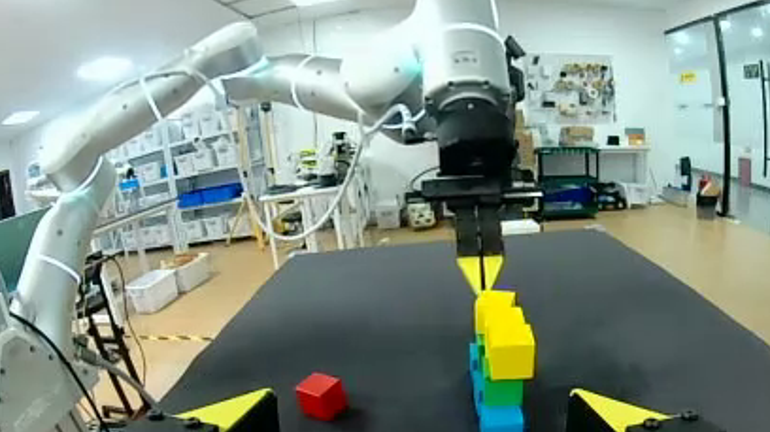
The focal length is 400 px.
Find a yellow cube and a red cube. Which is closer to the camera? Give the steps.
Yellow cube: pixel (510, 346), depth ≈ 26.1 cm
Red cube: pixel (321, 393), depth ≈ 31.8 cm
Comparison: 26.1 < 31.8
Closer: yellow cube
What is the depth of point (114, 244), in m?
4.33
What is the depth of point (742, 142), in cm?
320.0
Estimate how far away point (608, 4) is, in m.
3.94
